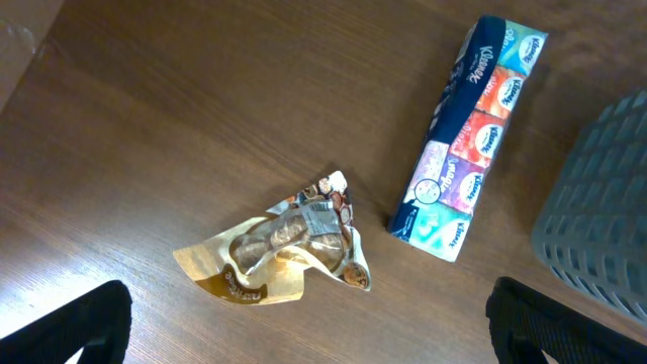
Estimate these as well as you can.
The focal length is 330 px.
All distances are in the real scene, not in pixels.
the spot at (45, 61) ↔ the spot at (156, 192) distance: 23.5 cm
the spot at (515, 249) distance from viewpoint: 39.4 cm
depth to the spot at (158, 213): 41.4 cm
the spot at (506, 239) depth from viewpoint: 39.5 cm
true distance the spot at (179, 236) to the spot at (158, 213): 4.0 cm
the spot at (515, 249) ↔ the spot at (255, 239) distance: 31.1 cm
